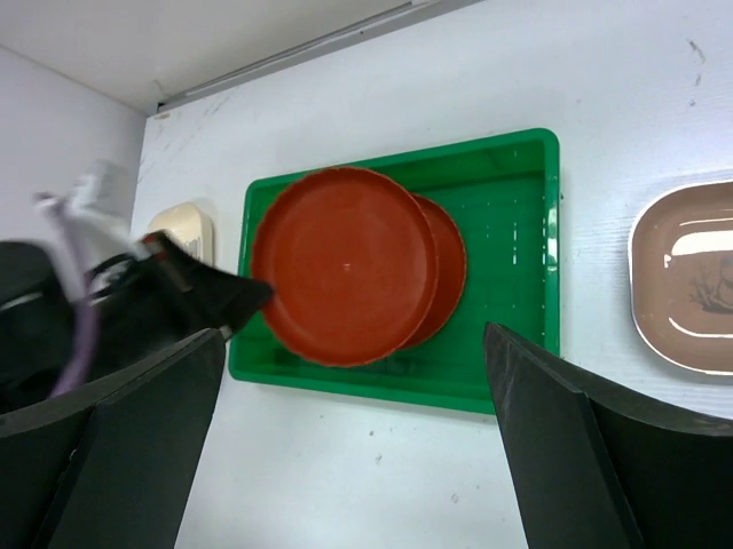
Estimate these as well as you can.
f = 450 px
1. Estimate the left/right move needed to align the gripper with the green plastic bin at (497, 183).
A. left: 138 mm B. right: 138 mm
B.
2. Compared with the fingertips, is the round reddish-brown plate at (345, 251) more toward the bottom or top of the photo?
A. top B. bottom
A.
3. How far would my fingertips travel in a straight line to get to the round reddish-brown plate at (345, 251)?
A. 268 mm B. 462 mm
A.
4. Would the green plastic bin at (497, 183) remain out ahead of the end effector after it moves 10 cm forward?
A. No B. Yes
B.
